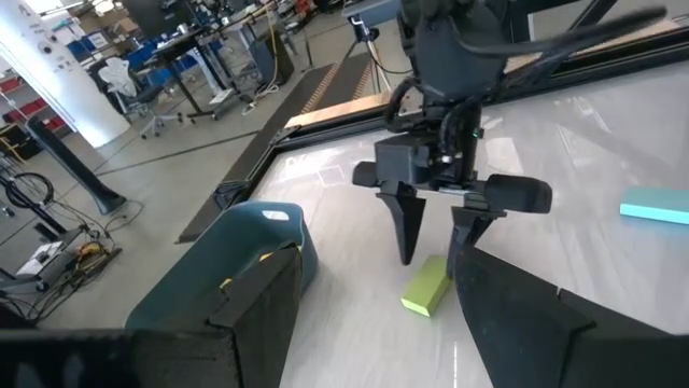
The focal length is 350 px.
Question: Find the true width of the small pale lime-green block at pixel 424,291.
Answer: 1.2 inches

